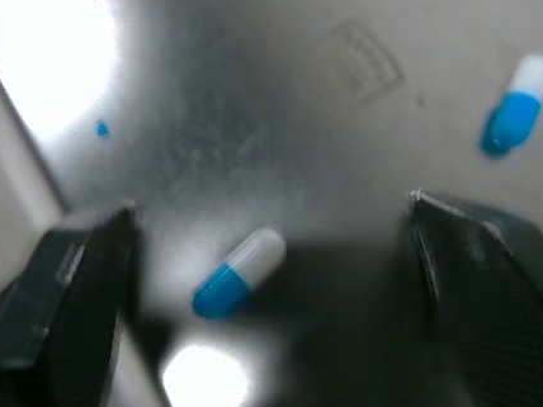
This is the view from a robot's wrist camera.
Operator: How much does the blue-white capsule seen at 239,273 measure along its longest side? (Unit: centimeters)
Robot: The overall length of the blue-white capsule seen at 239,273 works out to 2.3 centimeters.
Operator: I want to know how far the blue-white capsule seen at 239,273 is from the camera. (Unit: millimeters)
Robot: The blue-white capsule seen at 239,273 sits 100 millimeters from the camera.
